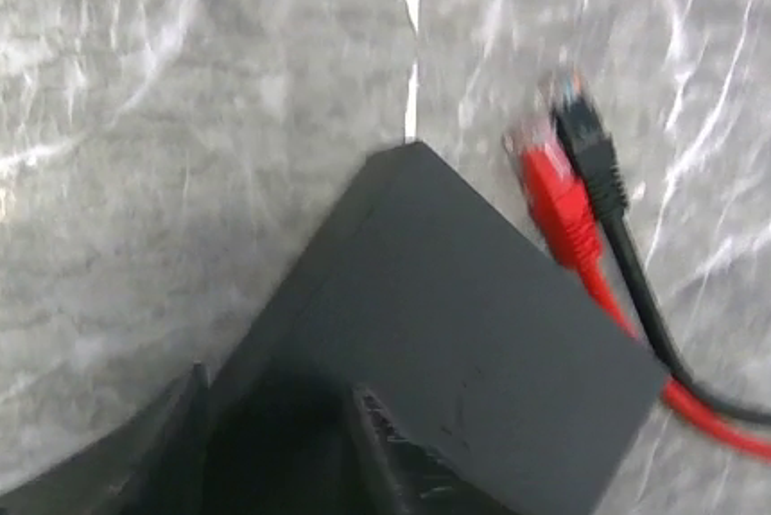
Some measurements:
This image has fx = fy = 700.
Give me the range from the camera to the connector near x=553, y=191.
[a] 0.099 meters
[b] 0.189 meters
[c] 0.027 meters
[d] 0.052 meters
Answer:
[b] 0.189 meters
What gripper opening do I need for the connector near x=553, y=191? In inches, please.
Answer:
0.6 inches
